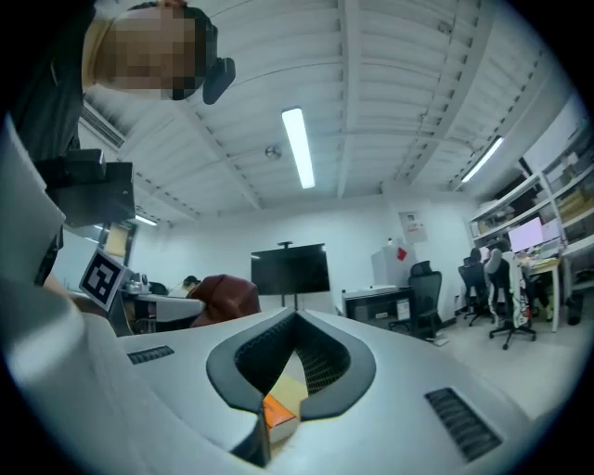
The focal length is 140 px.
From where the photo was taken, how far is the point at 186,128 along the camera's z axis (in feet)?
5.471

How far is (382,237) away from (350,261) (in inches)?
41.15

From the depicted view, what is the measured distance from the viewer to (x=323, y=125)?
1955 mm

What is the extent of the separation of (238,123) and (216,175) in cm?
146.9

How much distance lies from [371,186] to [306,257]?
113.69 inches

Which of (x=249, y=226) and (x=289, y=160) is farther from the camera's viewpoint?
(x=249, y=226)

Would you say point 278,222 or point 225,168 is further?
point 278,222

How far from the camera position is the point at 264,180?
3.191 m

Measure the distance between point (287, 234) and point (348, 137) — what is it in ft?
8.314

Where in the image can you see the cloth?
(228, 296)

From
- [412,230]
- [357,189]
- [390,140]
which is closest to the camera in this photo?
[390,140]

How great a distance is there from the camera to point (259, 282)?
109.40 inches

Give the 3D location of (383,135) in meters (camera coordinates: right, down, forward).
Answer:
(1.790, -2.049, 2.087)

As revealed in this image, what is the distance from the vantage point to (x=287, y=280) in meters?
2.640

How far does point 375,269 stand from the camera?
274.4cm

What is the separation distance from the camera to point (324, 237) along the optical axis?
3412 mm

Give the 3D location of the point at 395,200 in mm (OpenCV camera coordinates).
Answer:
(2749, -1057, 3167)

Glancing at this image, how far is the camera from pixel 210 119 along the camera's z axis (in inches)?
64.23
